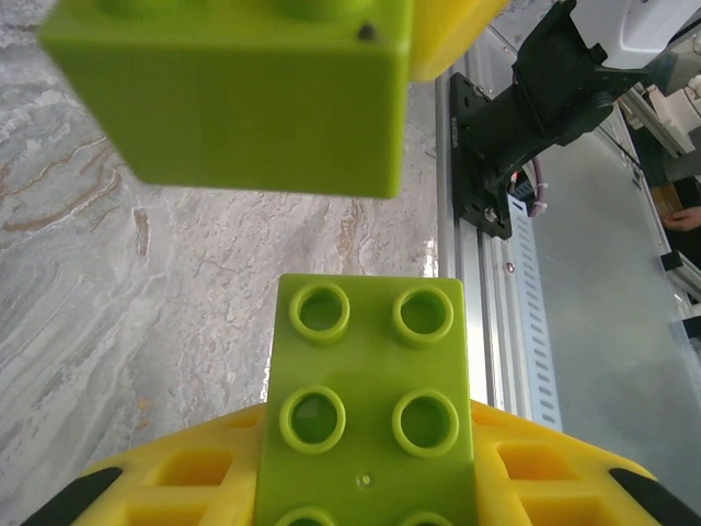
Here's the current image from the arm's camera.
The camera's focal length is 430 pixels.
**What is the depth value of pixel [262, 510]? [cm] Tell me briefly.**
Pixel [262, 510] lies at roughly 5.8 cm from the camera.

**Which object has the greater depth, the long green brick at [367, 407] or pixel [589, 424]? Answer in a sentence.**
Given the long green brick at [367, 407] and pixel [589, 424], the farther one from the lens is pixel [589, 424].

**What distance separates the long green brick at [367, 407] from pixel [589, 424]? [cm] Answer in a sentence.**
The actual distance between the long green brick at [367, 407] and pixel [589, 424] is close to 38.6 cm.

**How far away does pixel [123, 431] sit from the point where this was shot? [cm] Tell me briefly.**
From the lens, pixel [123, 431] is about 16.4 cm away.

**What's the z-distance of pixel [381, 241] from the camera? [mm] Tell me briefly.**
Pixel [381, 241] sits 299 mm from the camera.

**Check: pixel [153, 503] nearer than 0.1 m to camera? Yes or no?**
yes

